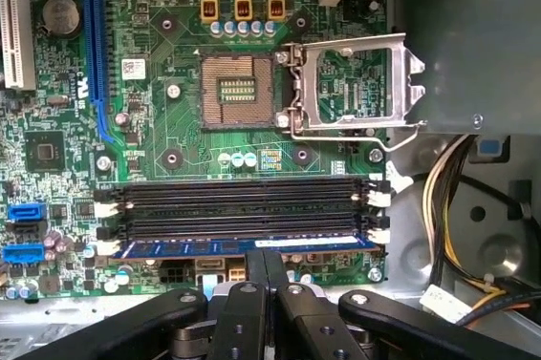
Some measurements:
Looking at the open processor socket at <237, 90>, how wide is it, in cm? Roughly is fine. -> 4 cm
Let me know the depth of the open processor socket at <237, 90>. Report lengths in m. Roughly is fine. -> 0.21 m
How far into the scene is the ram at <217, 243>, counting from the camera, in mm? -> 207 mm
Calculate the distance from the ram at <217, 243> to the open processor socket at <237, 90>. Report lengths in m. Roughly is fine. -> 0.09 m
